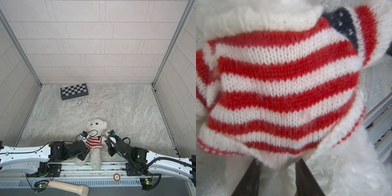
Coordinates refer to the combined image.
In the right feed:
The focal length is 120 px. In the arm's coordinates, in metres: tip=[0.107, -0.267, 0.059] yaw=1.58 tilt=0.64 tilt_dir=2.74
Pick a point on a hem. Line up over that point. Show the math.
Hem: at (226, 147)
Spot straight below the gripper: (263, 144)
Gap right in the picture ≈ -0.036 m
Gap up in the picture ≈ 0.019 m (as if seen from straight overhead; perspective puts the point's pixel below the landing spot)
Picture right, in the arm's axes = (cos(yaw), sin(yaw)) = (cos(1.58), sin(1.58)) = (-0.009, 1.000)
Picture up, in the arm's axes = (-sin(yaw), cos(yaw)) = (-1.000, -0.009)
Move = gap right · picture right + gap up · picture up = -0.036 · (-0.009, 1.000) + 0.019 · (-1.000, -0.009) = (-0.019, -0.036) m
Target = tip + move = (0.107, -0.267) + (-0.019, -0.036) = (0.088, -0.303) m
Length of the move = √((-0.019)² + (-0.036)²) = 0.041 m
Lined up before moving (within 0.02 m)? 0.041 ≥ 0.02, so no
